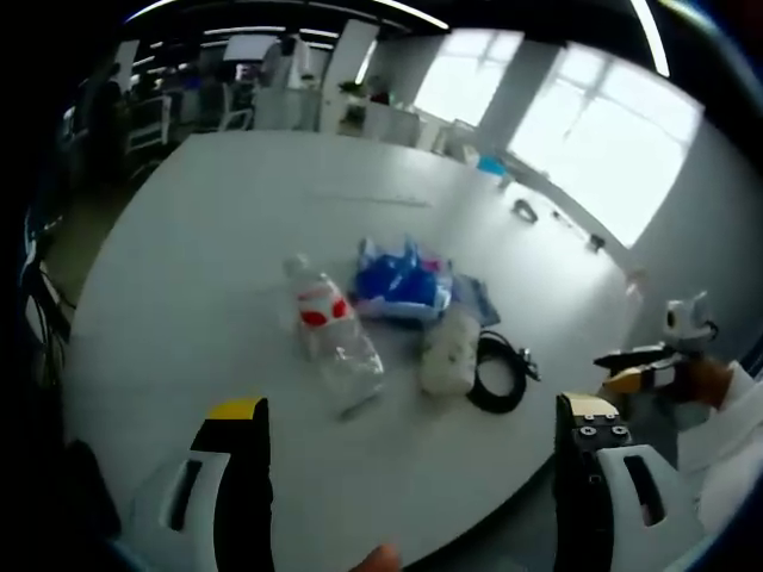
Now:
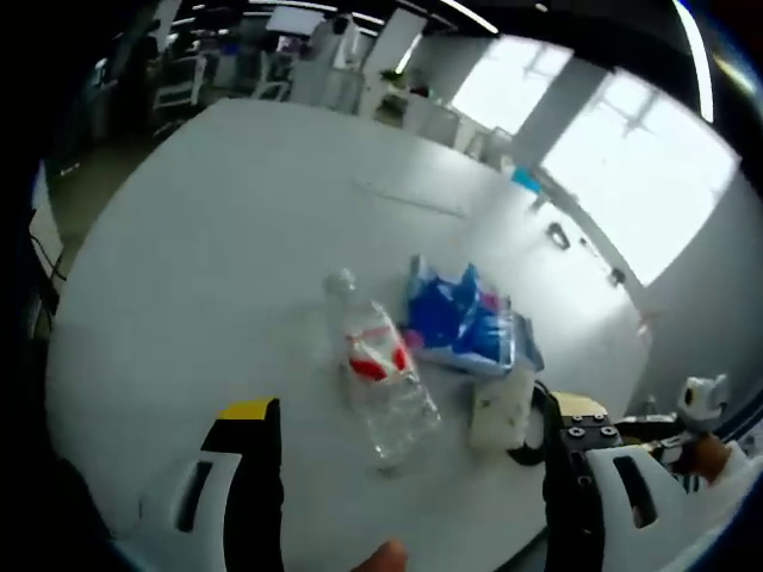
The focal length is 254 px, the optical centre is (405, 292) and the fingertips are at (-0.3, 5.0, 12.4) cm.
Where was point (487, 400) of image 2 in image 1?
[429, 345]
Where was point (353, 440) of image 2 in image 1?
[313, 388]
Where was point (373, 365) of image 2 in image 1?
[318, 314]
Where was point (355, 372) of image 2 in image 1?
[306, 324]
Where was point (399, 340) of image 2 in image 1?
[342, 296]
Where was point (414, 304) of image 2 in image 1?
[362, 276]
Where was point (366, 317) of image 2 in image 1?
[312, 281]
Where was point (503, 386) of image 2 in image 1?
[443, 330]
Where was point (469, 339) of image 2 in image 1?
[405, 292]
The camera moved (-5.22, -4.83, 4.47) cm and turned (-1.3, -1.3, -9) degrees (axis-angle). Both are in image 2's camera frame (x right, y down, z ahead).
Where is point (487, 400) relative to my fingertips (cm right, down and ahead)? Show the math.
In image 1: (429, 345)
Lens distortion: too large to triangulate
Depth ≈ 21.2 cm
Right of the camera ≈ 7.6 cm
Down from the camera ≈ 10.1 cm
From the fingertips = (right, down, depth) − fingertips = (7.6, 10.1, 21.2) − (-0.3, 5.0, 12.4) = (7.9, 5.1, 8.8) cm
If I closed now, would that point be between the fingertips? no
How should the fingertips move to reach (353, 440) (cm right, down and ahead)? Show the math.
In image 1: (313, 388)
Lens distortion: too large to triangulate
Depth ≈ 18.0 cm
Right of the camera ≈ -4.3 cm
Down from the camera ≈ 12.1 cm
From the fingertips = (right, down, depth) − fingertips = (-4.3, 12.1, 18.0) − (-0.3, 5.0, 12.4) = (-4.0, 7.1, 5.6) cm
If I closed now, would that point be between the fingertips? no
